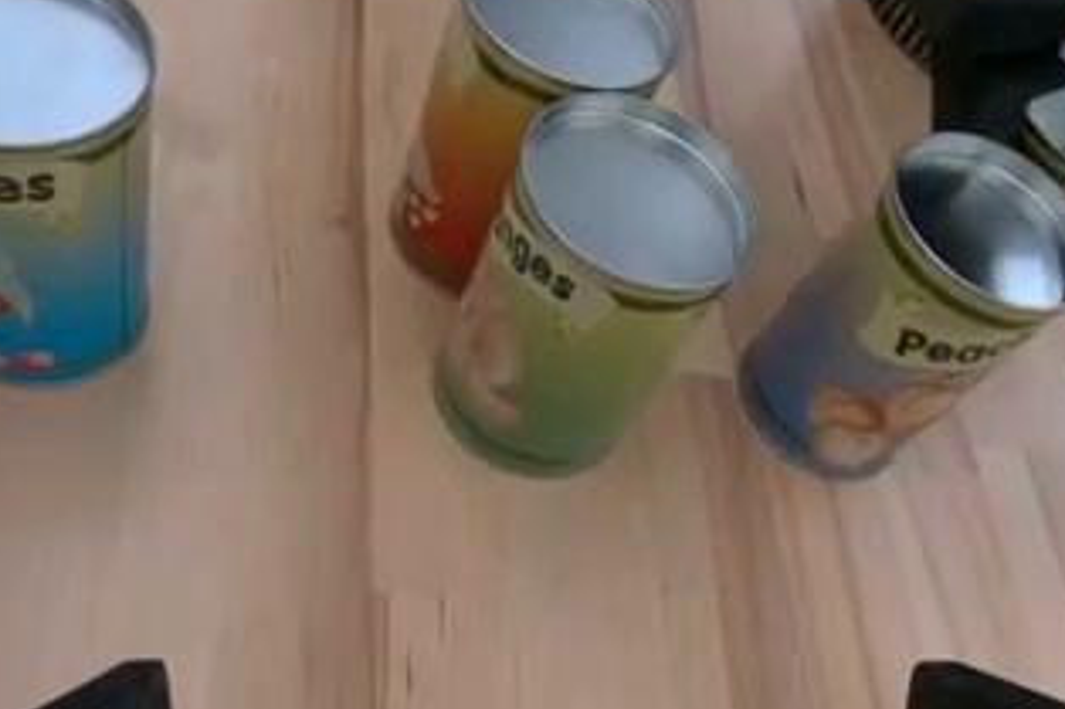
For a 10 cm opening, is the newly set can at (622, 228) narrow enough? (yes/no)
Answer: yes
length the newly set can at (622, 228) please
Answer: ~11.5 cm
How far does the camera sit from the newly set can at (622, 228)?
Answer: ~28.7 cm
